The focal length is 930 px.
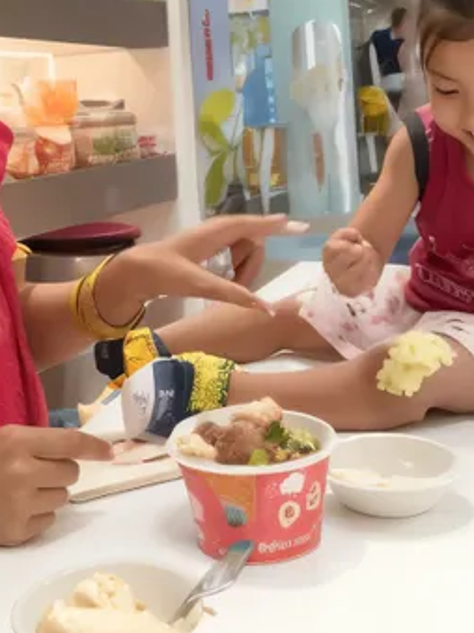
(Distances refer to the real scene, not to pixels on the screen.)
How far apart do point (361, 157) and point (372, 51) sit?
1.43 ft

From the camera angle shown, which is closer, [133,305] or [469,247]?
[133,305]

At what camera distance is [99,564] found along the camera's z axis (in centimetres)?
68

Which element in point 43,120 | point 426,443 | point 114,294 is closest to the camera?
point 426,443

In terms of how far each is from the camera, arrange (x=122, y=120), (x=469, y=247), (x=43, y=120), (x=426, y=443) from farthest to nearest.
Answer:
(x=122, y=120) → (x=43, y=120) → (x=469, y=247) → (x=426, y=443)

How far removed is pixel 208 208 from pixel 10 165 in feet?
5.84

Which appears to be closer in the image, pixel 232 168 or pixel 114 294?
pixel 114 294

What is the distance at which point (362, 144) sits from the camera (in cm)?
385

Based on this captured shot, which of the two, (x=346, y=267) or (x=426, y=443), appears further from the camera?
(x=346, y=267)

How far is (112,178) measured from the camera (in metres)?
2.66

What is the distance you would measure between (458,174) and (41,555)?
871 mm

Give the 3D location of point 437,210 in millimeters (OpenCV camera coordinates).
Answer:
(300, -161, 1413)

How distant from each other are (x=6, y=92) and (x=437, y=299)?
1.36 meters

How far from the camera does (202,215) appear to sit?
3.79 m

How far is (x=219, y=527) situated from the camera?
0.77 metres

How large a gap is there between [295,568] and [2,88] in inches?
75.9

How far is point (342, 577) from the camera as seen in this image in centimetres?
74

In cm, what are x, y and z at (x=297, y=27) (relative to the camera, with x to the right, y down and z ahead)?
(25, -119, 374)

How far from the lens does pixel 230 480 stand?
29.4 inches

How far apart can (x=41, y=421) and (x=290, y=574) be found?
1.71ft

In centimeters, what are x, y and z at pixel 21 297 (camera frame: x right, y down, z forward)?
(-29, -2, 122)

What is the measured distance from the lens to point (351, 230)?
4.38 feet

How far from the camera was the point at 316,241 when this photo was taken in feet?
13.1
